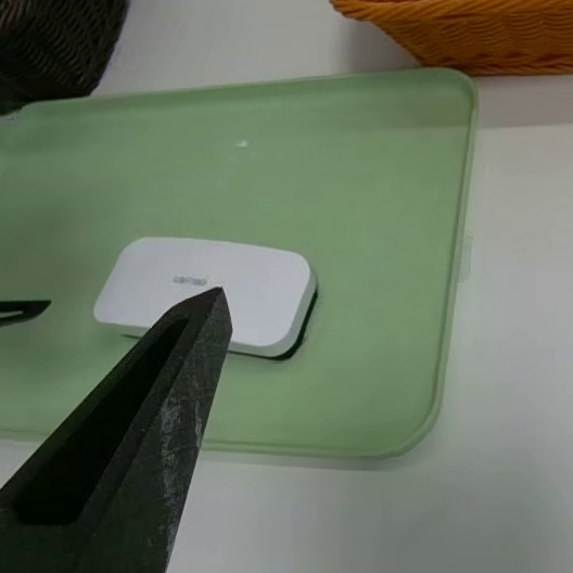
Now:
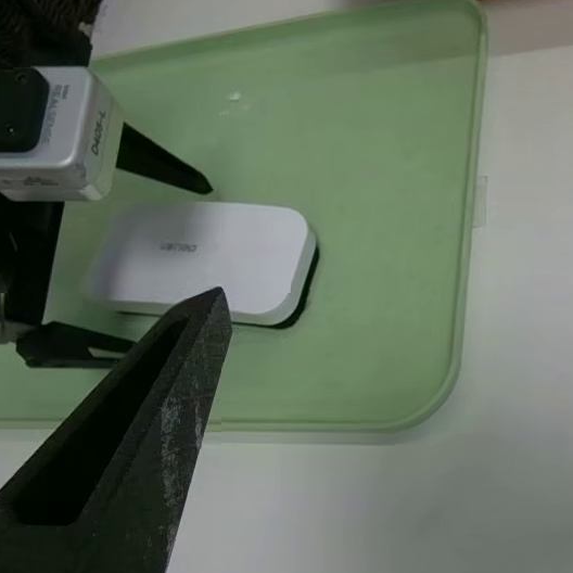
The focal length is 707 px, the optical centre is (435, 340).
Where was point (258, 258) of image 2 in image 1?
[262, 293]
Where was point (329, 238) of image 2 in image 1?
[327, 281]
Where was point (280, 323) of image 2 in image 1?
[279, 356]
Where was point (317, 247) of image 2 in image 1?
[316, 289]
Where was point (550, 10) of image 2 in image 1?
[535, 92]
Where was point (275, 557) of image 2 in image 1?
[263, 569]
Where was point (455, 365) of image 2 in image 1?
[437, 402]
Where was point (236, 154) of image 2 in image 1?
[242, 197]
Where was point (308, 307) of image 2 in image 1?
[305, 343]
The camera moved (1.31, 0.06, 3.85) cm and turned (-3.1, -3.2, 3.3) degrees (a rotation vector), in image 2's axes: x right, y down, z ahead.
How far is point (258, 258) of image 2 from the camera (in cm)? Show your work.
Match in image 1: (262, 293)
Lens distortion: small
Corrected for the turn = (262, 293) rotated by (3.1, 3.2, -3.3) degrees = (299, 264)
Disparity in x = 299 − 258 = 41 px
Pixels from centre = 299 − 435 = -136 px
Depth = (focal length × move right − pixels from centre × move ahead) ÷ disparity = (707 × 1.31 − (-136) × 3.85) ÷ 41 = (926.17 − (-523.6)) ÷ 41 = 1449.77 ÷ 41 = 35.4 cm
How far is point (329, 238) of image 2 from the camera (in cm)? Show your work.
Match in image 1: (327, 281)
Lens distortion: small
Corrected for the turn = (327, 281) rotated by (3.1, 3.2, -3.3) degrees = (362, 248)
Disparity in x = 362 − 329 = 33 px
Pixels from centre = 362 − 435 = -73 px
Depth = (focal length × move right − pixels from centre × move ahead) ÷ disparity = (707 × 1.31 − (-73) × 3.85) ÷ 33 = (926.17 − (-281.05)) ÷ 33 = 1207.22 ÷ 33 = 36.6 cm
